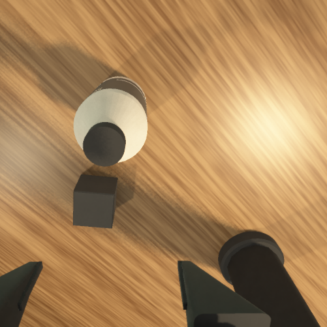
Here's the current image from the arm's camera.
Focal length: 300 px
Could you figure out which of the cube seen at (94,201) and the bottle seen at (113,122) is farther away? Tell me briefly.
The cube is more distant.
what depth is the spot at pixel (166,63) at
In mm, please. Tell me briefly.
341 millimetres, roughly.
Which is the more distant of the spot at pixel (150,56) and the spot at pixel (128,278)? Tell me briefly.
The more distant is the spot at pixel (128,278).
